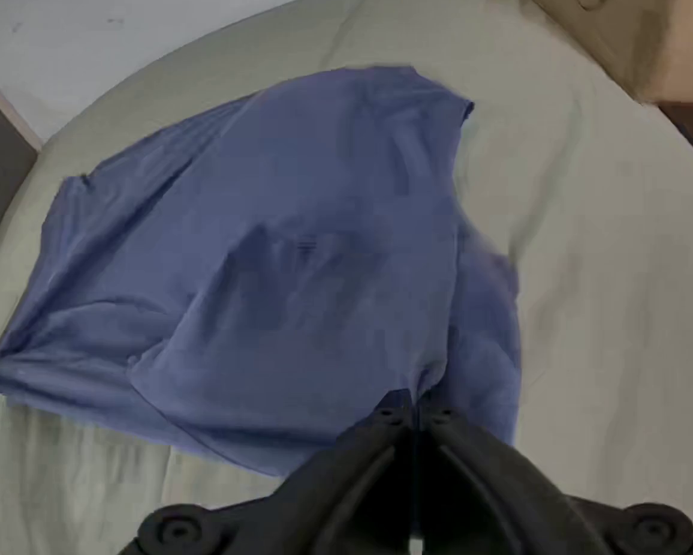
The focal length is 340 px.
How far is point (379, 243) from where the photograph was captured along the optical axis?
0.224 metres

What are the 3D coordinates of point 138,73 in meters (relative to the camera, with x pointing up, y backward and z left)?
(0.514, -0.702, 0.585)

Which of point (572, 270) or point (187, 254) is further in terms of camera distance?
point (187, 254)

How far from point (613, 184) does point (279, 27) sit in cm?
60.7

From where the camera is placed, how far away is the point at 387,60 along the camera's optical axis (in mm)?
350

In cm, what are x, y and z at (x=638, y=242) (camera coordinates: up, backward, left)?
(2.2, -17.4, -19.9)

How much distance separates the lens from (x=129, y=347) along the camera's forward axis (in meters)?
0.249

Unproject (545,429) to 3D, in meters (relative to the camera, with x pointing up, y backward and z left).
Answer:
(-0.086, -0.151, -0.103)

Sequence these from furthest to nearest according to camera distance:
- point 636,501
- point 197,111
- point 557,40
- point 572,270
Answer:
point 197,111, point 557,40, point 572,270, point 636,501

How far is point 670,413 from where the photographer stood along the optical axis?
4.91 inches

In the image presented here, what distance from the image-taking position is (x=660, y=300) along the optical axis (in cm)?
15.3

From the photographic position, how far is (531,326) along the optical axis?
17.8 centimetres

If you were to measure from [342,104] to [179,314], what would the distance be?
0.759 feet

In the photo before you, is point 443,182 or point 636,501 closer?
point 636,501

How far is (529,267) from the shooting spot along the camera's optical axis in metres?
0.194

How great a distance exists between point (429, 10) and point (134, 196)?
1.596 ft

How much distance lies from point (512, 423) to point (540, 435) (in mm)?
18

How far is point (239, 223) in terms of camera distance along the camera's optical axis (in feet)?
0.874

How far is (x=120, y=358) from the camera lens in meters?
0.247

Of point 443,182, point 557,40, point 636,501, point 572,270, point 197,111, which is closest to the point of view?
point 636,501

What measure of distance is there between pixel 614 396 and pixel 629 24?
36.0 centimetres

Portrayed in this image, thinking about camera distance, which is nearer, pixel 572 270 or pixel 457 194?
pixel 572 270

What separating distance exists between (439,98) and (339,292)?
0.675 ft
